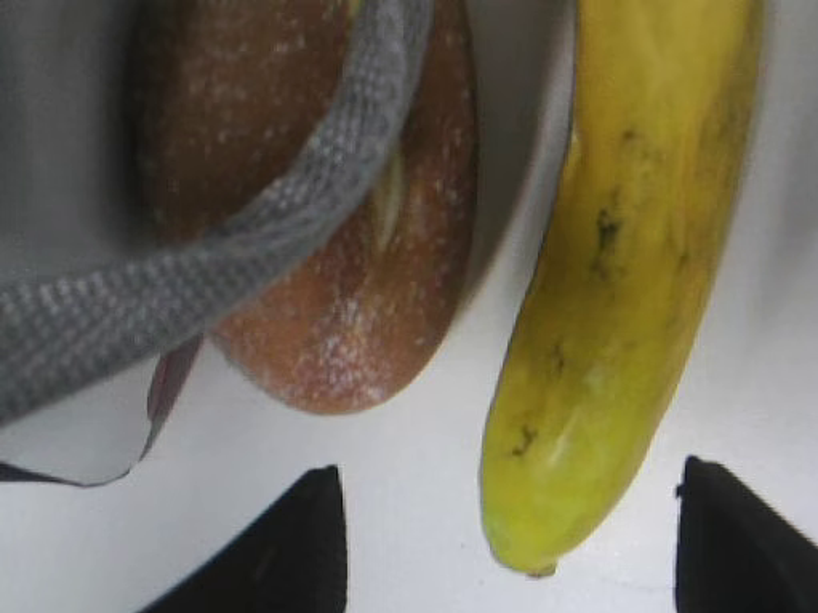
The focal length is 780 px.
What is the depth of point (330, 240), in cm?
16.1
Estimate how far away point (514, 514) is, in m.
0.188
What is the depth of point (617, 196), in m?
0.162
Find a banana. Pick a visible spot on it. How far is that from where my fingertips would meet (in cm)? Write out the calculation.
Where the fingertips would meet: at (508, 519), depth: about 12.1 cm
Banana: at (666, 68), depth: about 15.4 cm
Forward = object depth - fingertip depth = 15.4 - 12.1 = 3.3 cm
Right of the fingertips: about 3.1 cm
Down from the fingertips: about -8.1 cm
Distance = sqrt(forward^2 + right^2 + down^2) = sqrt(3.3^2 + 3.1^2 + (-8.1)^2) = 9.3 cm
